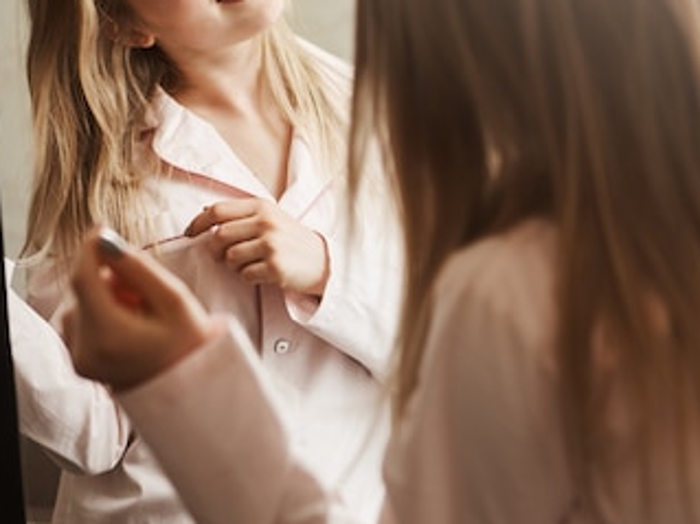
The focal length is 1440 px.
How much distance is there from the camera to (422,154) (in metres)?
0.94

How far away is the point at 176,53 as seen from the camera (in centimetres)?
112

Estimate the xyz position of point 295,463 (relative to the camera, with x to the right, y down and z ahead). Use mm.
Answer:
(-36, 134, 968)

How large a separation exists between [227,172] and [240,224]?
0.04 meters

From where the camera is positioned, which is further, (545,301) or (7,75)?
(7,75)

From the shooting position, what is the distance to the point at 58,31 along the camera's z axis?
117 centimetres

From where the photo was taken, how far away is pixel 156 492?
117 centimetres

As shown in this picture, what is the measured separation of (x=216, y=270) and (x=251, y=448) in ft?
0.65

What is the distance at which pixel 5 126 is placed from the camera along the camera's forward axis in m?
1.24

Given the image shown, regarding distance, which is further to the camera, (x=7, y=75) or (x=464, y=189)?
(x=7, y=75)

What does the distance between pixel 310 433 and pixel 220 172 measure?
22cm

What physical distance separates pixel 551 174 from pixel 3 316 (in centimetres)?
60

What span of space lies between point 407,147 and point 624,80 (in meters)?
0.15

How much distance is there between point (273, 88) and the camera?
111cm

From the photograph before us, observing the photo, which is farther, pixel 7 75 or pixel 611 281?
pixel 7 75

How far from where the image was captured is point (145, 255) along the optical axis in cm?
111

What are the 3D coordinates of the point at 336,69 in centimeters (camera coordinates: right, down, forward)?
(-1, -15, 108)

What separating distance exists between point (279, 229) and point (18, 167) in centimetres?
26

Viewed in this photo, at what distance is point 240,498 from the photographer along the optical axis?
0.96 metres

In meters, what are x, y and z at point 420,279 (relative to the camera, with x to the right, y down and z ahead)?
(0.05, 0.01, 0.95)

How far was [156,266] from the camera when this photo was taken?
102 centimetres
